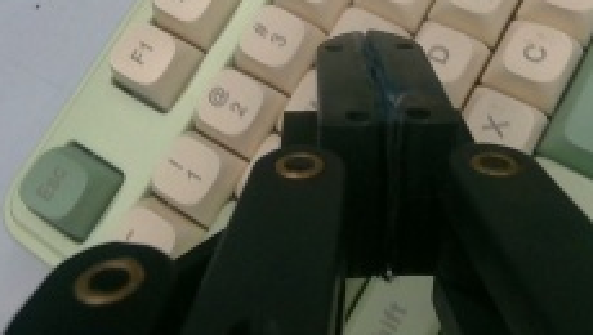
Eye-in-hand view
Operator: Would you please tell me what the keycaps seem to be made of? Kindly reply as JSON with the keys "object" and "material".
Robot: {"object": "keycaps", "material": "plastic"}
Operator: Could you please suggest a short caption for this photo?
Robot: Black gripper over a pastel keyboard
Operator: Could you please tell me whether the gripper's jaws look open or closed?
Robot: Closed
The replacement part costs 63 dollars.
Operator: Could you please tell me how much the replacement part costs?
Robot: 63 dollars
Operator: What's the distance to the green Esc key at pixel (63, 186) from the camera position, in cm? Digits only.
Robot: 13.7
Operator: I want to know how far the spot at (42, 6) is from the camera. (in cm) Digits only.
Robot: 20.7
Operator: Which of the spot at (122, 166) and the spot at (509, 220) is at the front, depth-wise?
Robot: spot at (509, 220)
Operator: How far does the spot at (380, 158) lie from the point of view of this shot, in cm? Digits only.
Robot: 8.5
